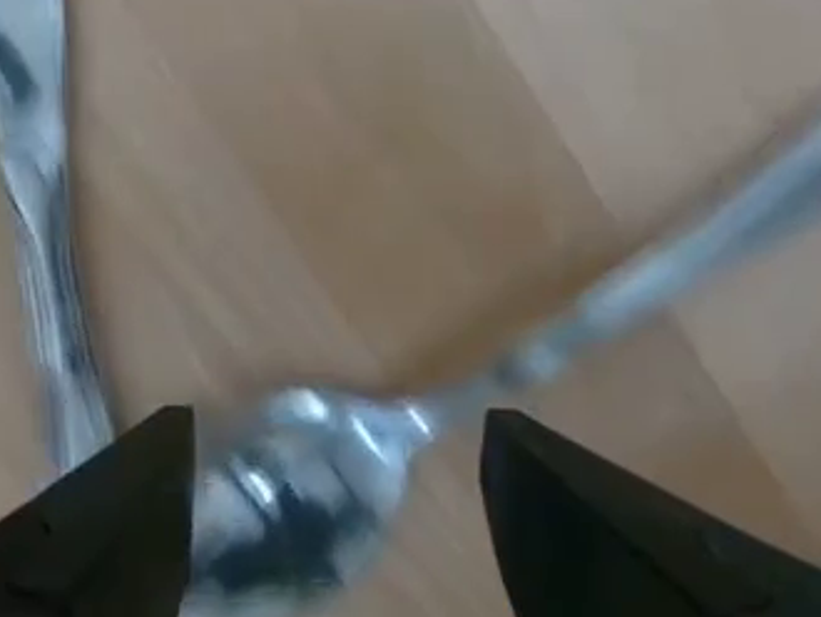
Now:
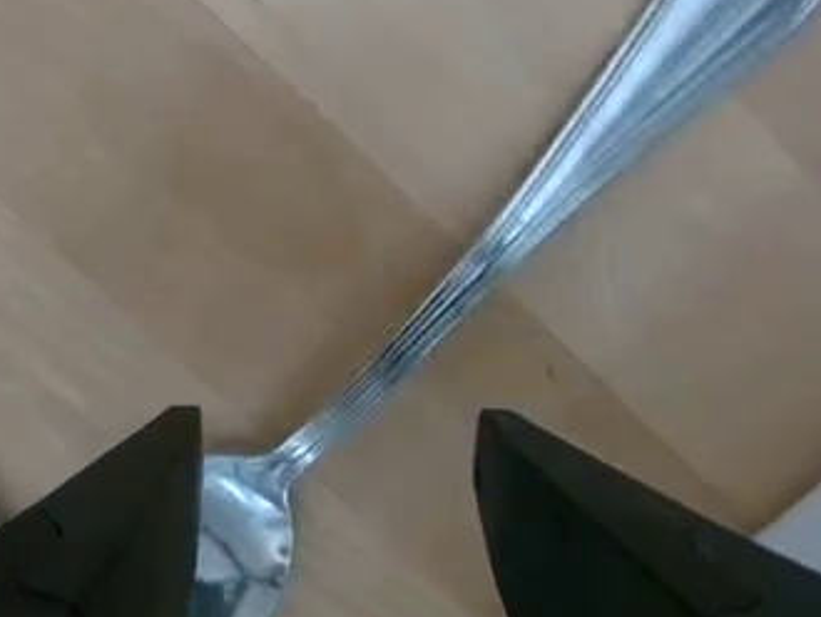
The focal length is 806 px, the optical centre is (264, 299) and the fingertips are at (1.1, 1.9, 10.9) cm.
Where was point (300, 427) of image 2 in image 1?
[431, 393]
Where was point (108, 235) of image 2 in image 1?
[291, 165]
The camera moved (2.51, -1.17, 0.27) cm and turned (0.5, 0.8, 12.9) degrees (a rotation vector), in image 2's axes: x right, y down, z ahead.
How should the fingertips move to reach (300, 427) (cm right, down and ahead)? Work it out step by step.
Match in image 1: (431, 393)
Lens distortion: small
Without the rotation = (431, 393) rotated by (-0.5, -0.8, -12.9) degrees = (437, 361)
Parallax in x = 437 - 300 = 137 px
Pixels from centre = 437 - 264 = 173 px
Depth = (focal length * move right - pixels from centre * move ahead) / parallax = (806 * 2.51 - 173 * 0.27) / 137 = (2023.06 - 46.71) / 137 = 1976.35 / 137 = 14.4 cm
Right of the camera = (x - centre x) * depth / focal length = (300 - 264) * 14.4 / 806 = 0.6 cm
Down from the camera = (y - centre y) * depth / focal length = (427 - 299) * 14.4 / 806 = 2.3 cm
Offset = (right, down, depth) - fingertips = (0.6, 2.3, 14.4) - (1.1, 1.9, 10.9) = (-0.5, 0.4, 3.5) cm
Between the fingers? no
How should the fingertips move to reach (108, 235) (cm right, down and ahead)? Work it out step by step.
Match in image 1: (291, 165)
Lens distortion: small
Without the rotation = (291, 165) rotated by (-0.5, -0.8, -12.9) degrees = (250, 171)
Parallax in x = 250 - 108 = 142 px
Pixels from centre = 250 - 264 = -14 px
Depth = (focal length * move right - pixels from centre * move ahead) / parallax = (806 * 2.51 - (-14) * 0.27) / 142 = (2023.06 - (-3.78)) / 142 = 2026.84 / 142 = 14.3 cm
Right of the camera = (x - centre x) * depth / focal length = (108 - 264) * 14.3 / 806 = -2.8 cm
Down from the camera = (y - centre y) * depth / focal length = (235 - 299) * 14.3 / 806 = -1.1 cm
Offset = (right, down, depth) - fingertips = (-2.8, -1.1, 14.3) - (1.1, 1.9, 10.9) = (-3.9, -3.0, 3.4) cm
Between the fingers? no
